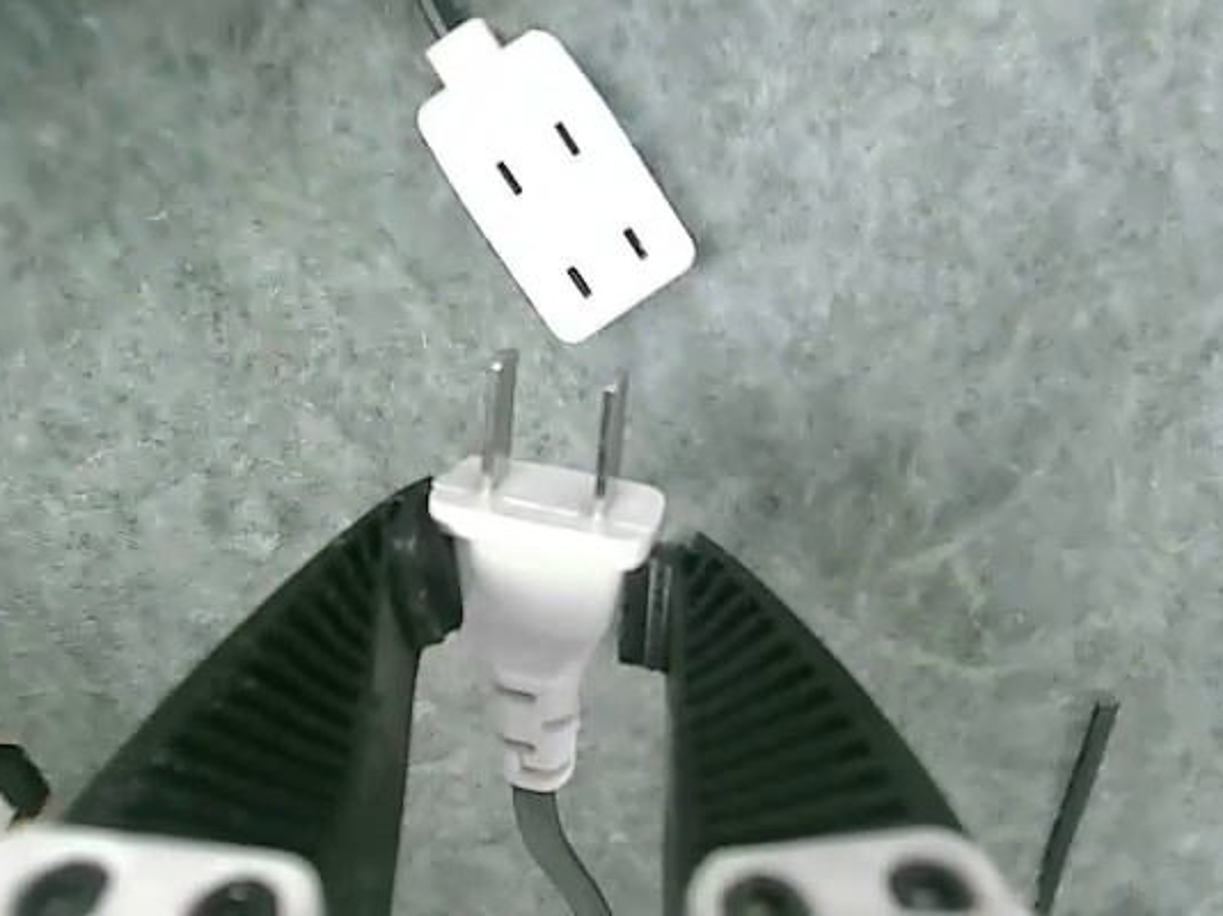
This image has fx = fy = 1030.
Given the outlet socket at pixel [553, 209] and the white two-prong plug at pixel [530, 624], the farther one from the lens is the outlet socket.
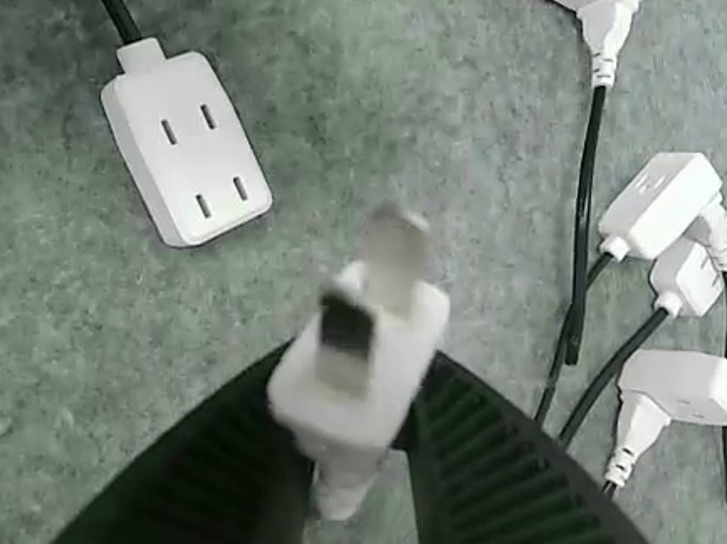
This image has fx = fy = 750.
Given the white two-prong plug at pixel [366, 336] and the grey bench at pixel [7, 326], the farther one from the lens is the grey bench.
